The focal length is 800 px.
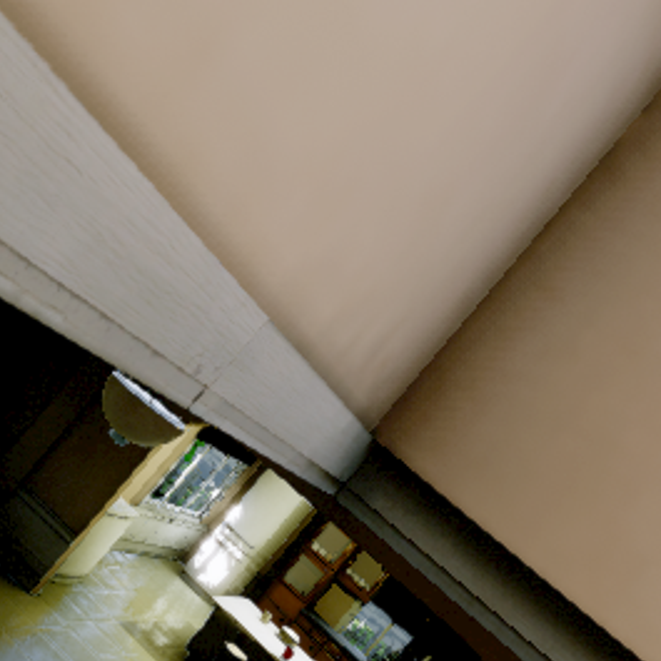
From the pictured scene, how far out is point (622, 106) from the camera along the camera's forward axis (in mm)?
2160

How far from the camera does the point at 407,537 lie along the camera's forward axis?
7.04 feet

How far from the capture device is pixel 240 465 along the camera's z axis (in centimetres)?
1219

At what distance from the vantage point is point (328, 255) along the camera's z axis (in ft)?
4.65

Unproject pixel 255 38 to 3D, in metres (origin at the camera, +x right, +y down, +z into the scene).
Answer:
(-0.08, -0.32, 0.99)

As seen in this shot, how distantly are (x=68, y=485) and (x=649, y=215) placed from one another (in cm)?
678

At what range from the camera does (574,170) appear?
86.0 inches

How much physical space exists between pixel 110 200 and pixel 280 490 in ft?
36.1

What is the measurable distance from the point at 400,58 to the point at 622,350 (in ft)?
3.87

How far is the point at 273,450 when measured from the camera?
67.3 inches

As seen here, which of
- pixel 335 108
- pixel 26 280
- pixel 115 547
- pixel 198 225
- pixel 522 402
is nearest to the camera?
pixel 26 280

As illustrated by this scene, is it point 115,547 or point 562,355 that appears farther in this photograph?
point 115,547

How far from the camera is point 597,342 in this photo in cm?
213

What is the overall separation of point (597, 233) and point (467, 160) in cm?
77

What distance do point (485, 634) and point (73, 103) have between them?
6.42 meters

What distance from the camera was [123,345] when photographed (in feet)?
3.63

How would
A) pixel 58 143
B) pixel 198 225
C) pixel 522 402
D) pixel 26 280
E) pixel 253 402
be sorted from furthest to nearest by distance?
pixel 522 402
pixel 253 402
pixel 198 225
pixel 26 280
pixel 58 143

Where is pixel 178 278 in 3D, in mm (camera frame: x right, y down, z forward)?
(-197, -59, 1105)

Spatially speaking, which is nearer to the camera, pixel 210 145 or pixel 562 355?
pixel 210 145

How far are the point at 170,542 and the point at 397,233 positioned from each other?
1101 centimetres

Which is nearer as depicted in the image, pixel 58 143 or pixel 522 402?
pixel 58 143

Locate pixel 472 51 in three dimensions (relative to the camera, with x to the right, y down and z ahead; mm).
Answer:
(237, -437, 1390)

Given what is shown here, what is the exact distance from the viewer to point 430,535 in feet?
7.00
